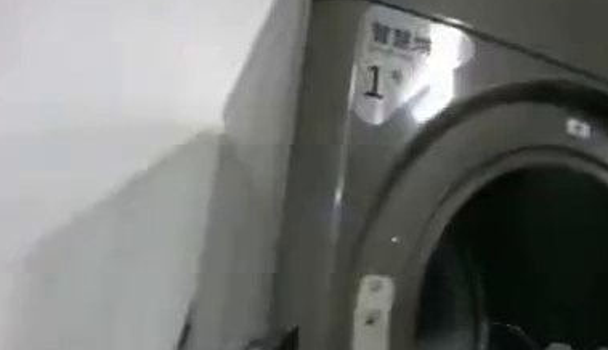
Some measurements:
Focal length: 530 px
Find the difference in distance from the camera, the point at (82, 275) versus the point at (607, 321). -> Roughly 526 mm.
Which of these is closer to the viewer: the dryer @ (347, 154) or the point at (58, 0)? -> The dryer @ (347, 154).
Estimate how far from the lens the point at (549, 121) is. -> Roughly 596 mm.
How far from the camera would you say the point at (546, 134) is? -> Roughly 593 mm.
